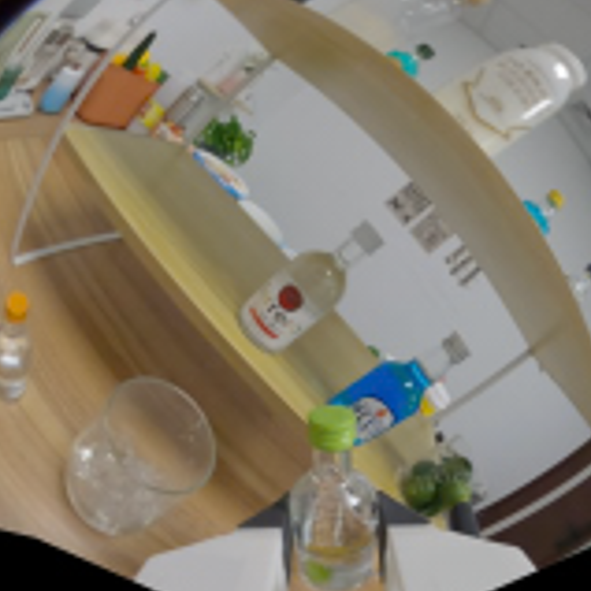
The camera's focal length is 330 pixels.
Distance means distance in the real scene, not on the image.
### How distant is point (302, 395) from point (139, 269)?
318 millimetres

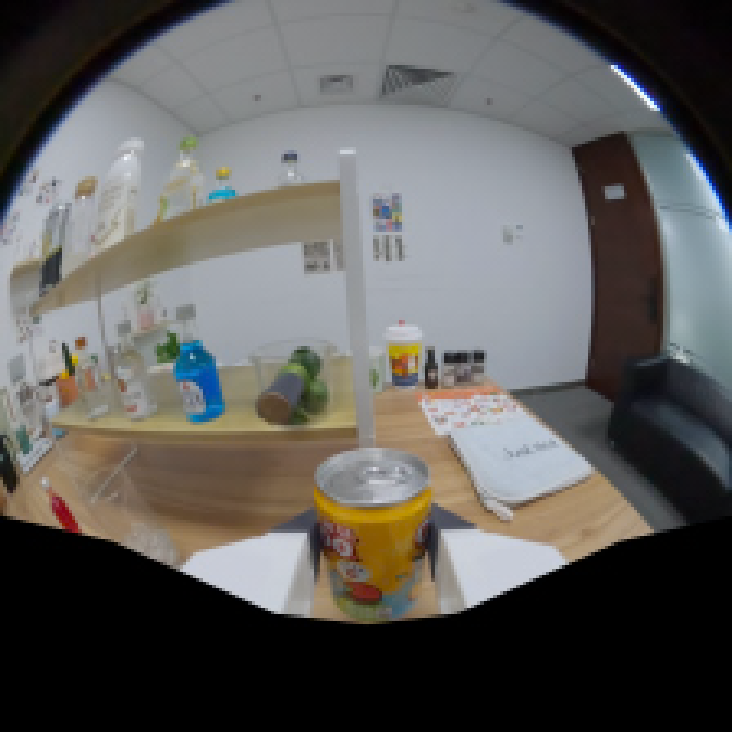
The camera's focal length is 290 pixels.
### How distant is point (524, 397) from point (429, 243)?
1553 millimetres

